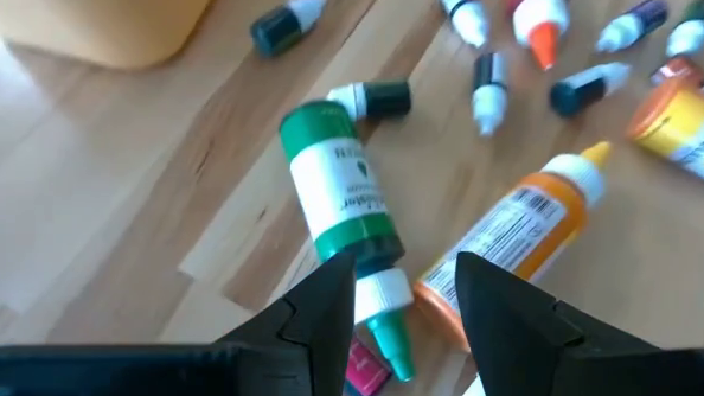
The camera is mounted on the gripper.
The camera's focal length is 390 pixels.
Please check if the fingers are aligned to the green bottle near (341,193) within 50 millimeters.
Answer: yes
